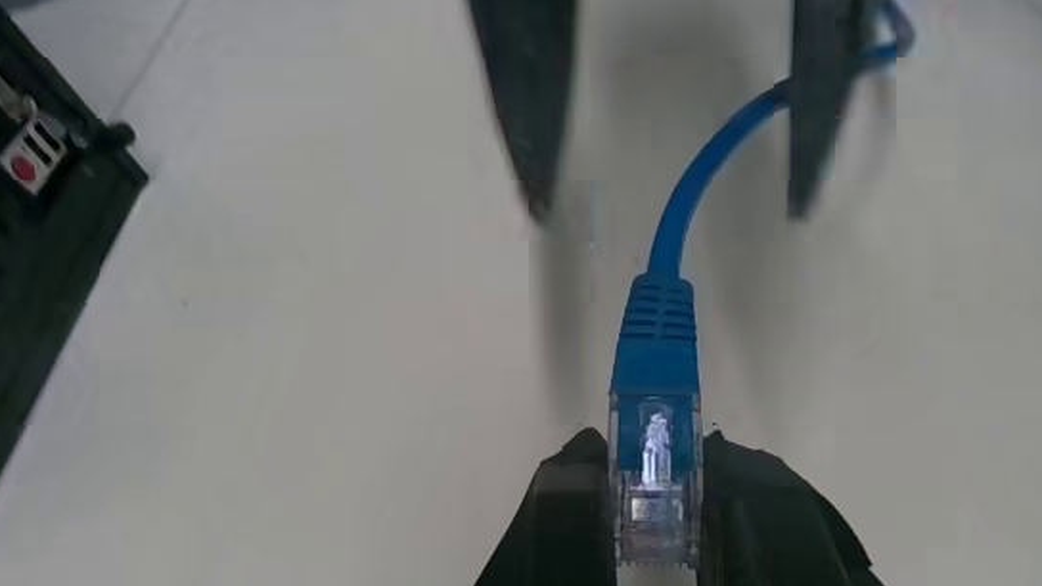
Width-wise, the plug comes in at 0.4 inches.
